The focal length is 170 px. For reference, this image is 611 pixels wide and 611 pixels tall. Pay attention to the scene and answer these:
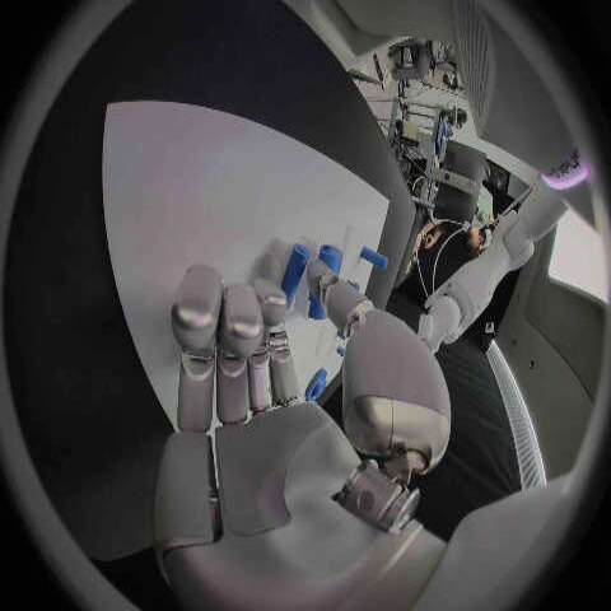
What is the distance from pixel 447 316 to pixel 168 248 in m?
0.49

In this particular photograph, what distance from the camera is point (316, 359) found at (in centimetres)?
30.0

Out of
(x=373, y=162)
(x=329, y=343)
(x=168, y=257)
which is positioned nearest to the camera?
(x=168, y=257)

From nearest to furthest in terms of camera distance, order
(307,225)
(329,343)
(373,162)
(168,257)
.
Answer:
(168,257) < (307,225) < (373,162) < (329,343)

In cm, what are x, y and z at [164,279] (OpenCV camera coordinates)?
(-8.6, -1.2, 8.5)

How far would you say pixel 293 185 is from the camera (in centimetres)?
13.2

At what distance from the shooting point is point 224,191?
0.10 metres

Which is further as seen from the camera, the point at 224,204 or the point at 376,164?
the point at 376,164

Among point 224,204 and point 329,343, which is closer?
point 224,204

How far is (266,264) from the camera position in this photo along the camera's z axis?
0.468ft

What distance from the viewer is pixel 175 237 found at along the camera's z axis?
8.3 centimetres

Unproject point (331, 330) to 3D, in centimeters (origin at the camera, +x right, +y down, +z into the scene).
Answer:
(5.4, 3.9, 29.7)

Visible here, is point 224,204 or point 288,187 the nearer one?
point 224,204

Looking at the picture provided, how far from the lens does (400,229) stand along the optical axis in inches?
17.53

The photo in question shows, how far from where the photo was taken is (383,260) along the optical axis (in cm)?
23.5

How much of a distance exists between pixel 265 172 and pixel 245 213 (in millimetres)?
29

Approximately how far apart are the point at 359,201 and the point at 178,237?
22.0 centimetres

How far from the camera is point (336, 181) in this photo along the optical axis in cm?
16.7

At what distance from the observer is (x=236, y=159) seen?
0.09 m

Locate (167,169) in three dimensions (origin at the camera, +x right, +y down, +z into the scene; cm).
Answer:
(-7.4, -5.9, 6.5)

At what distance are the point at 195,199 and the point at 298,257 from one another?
8.6 centimetres

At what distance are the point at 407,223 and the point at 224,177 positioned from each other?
0.61 metres
